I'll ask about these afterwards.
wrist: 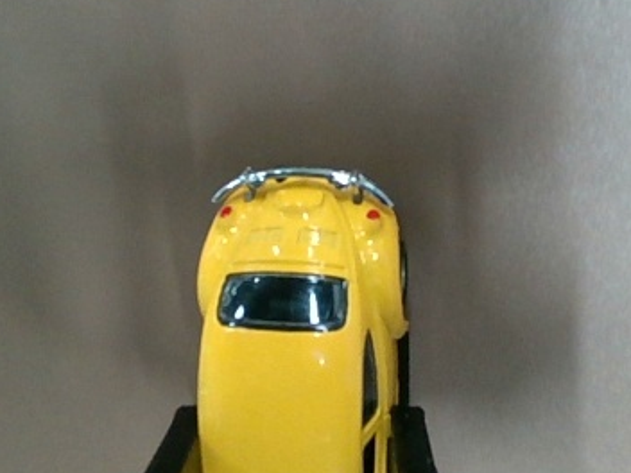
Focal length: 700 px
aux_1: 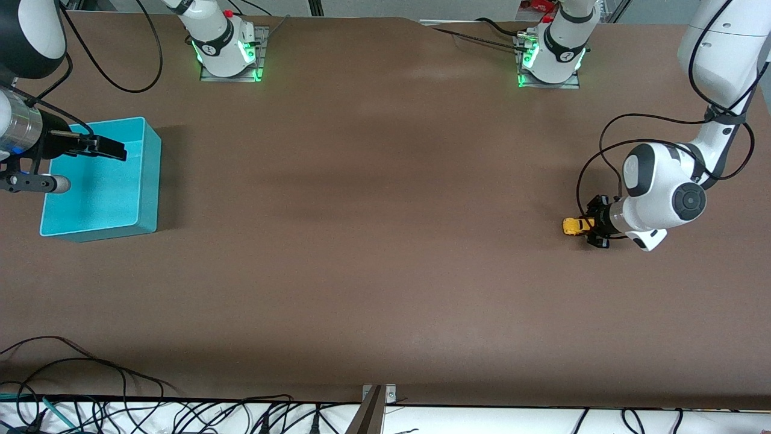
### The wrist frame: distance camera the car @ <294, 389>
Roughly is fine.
13 centimetres

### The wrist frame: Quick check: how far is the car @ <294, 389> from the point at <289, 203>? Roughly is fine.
4 centimetres

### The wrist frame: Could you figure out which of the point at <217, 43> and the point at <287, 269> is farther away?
the point at <217, 43>

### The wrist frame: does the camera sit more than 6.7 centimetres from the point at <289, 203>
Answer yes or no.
yes

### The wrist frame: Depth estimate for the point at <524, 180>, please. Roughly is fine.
15 centimetres

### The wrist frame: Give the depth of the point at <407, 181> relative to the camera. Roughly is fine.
16 centimetres

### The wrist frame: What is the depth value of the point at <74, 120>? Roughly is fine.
17 centimetres

